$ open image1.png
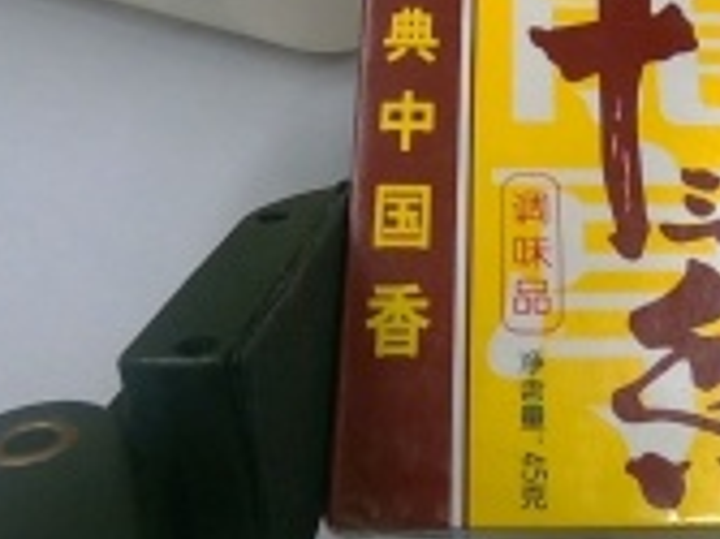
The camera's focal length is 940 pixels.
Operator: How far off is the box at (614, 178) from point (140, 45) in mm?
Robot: 175
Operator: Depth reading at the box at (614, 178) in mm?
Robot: 85
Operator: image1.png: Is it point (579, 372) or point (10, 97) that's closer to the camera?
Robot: point (579, 372)
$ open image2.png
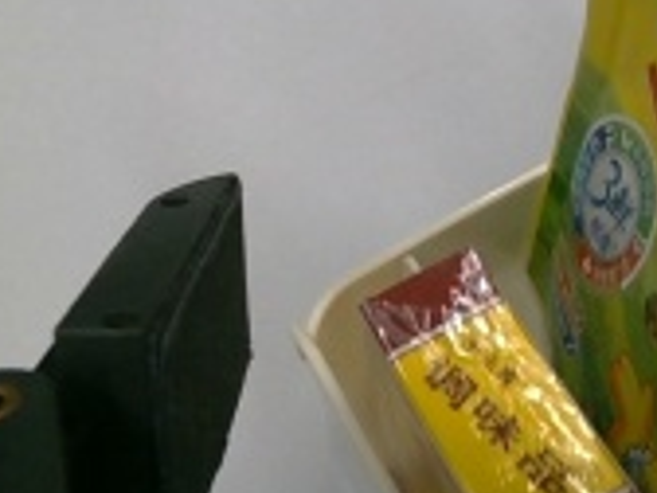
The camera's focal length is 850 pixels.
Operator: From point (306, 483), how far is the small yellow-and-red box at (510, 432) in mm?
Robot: 135
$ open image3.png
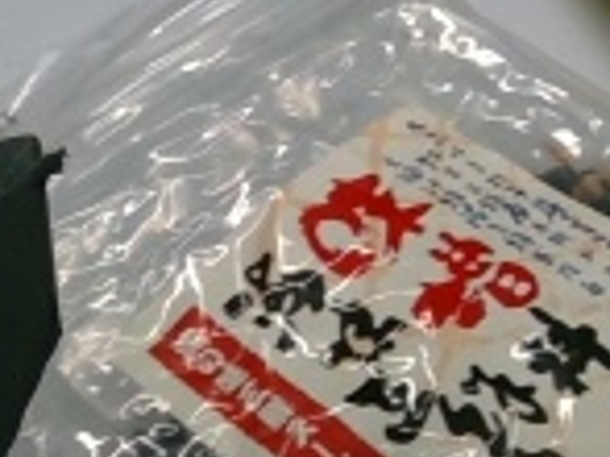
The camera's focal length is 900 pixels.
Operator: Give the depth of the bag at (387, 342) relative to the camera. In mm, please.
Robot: 172
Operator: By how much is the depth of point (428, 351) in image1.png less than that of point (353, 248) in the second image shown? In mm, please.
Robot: 214
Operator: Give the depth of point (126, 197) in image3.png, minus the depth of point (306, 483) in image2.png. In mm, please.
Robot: -47
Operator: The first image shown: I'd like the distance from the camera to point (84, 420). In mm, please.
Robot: 73
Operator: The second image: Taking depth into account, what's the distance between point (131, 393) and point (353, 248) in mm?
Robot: 225
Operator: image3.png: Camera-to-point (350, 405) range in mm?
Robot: 164
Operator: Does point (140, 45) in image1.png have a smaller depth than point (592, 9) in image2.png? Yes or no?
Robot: No
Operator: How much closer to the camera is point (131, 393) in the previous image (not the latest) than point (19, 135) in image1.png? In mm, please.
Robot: 156
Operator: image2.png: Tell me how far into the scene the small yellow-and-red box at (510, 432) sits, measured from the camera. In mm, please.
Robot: 136
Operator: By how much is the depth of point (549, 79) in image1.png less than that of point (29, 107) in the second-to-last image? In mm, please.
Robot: 239
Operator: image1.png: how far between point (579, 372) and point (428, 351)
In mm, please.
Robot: 13
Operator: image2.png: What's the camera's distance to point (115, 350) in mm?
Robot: 71
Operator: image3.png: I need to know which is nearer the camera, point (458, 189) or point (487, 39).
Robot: point (458, 189)
